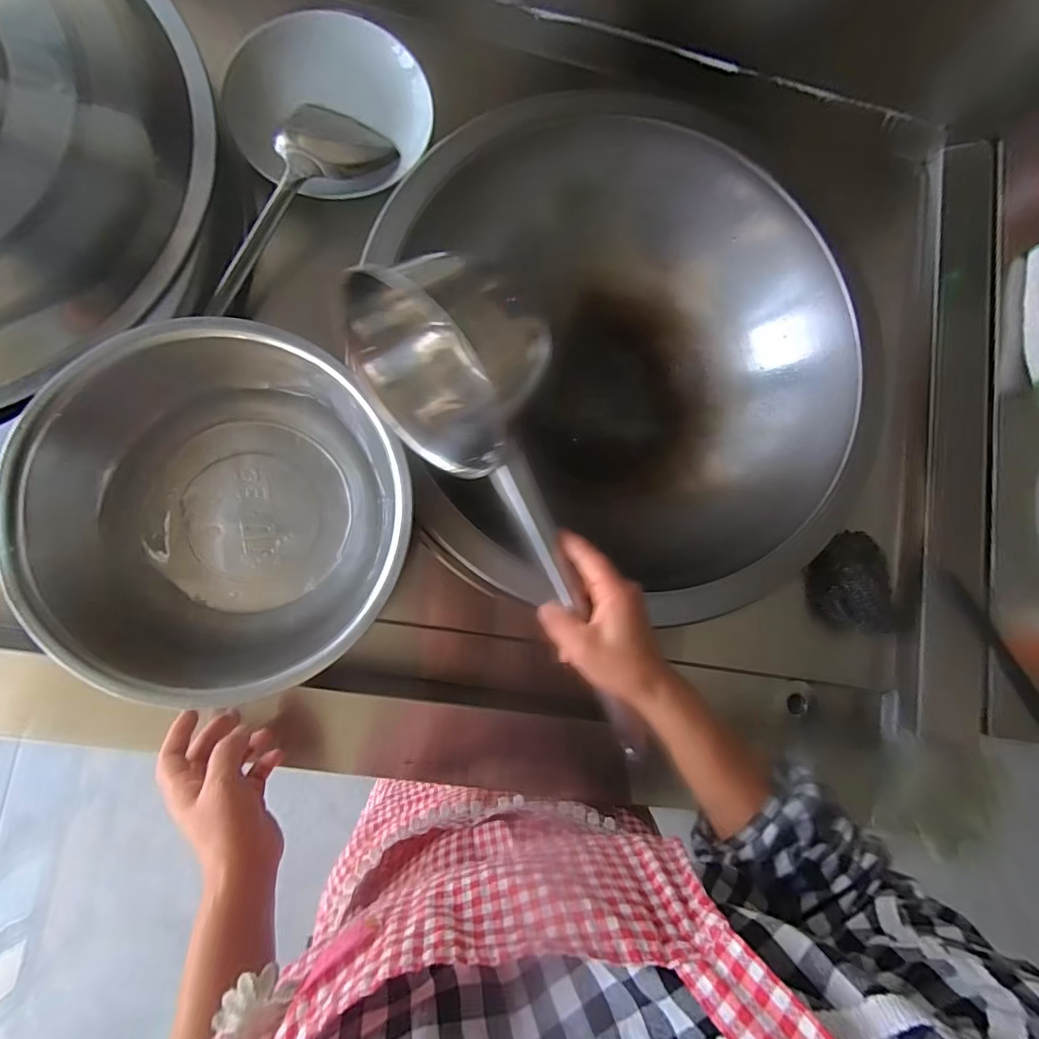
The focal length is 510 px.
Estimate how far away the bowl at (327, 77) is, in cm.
53.9
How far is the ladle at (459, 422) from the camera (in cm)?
39.2
